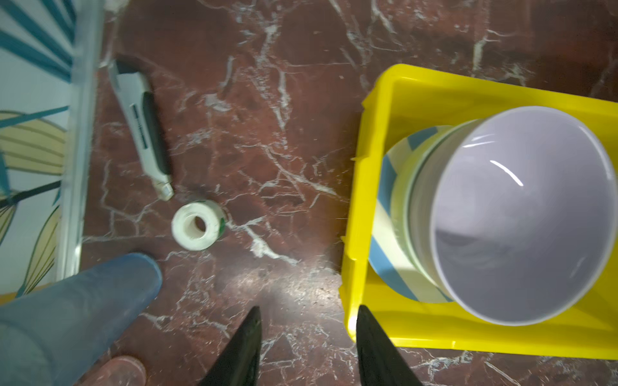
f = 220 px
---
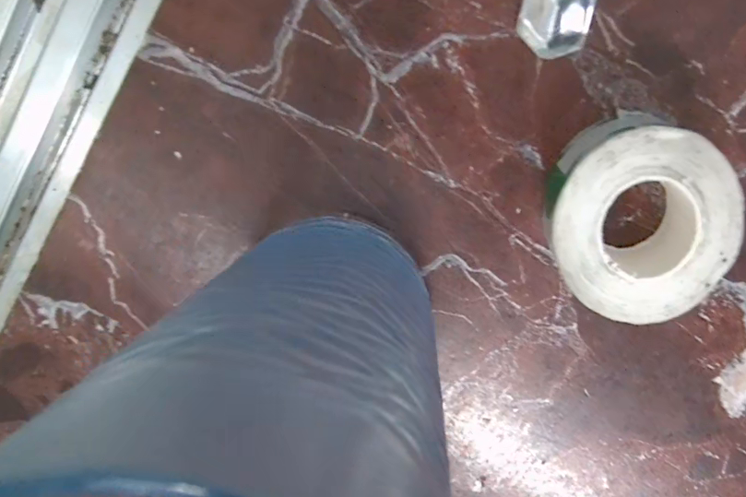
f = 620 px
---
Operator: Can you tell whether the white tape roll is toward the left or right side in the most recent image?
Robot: Right
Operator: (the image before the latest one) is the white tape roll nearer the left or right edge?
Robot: Left
